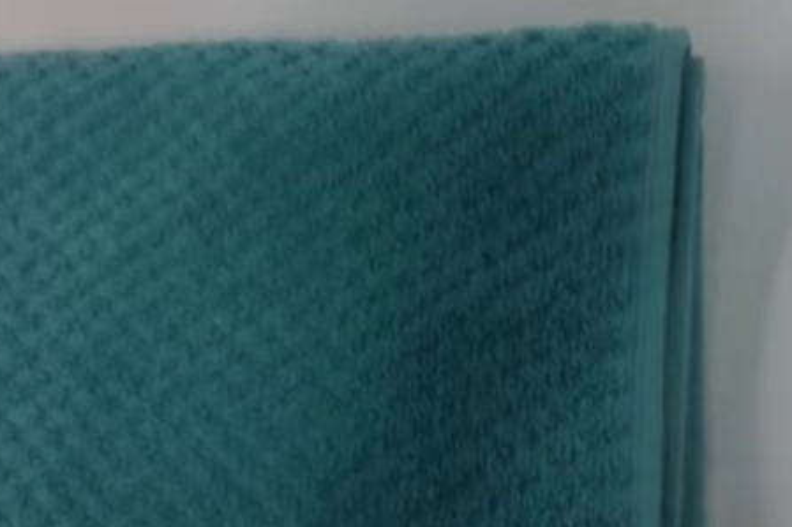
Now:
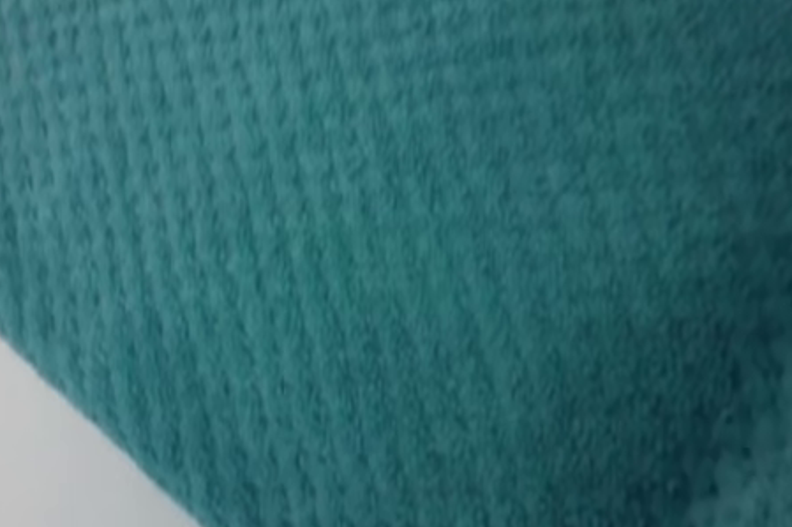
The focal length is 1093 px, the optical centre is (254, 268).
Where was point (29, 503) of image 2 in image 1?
out of view
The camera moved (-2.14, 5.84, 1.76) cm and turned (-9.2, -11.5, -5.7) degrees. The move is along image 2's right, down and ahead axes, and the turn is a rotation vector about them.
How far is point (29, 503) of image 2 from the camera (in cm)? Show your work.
In image 1: out of view, so can't triangulate
Estimated depth ≈ 26.9 cm
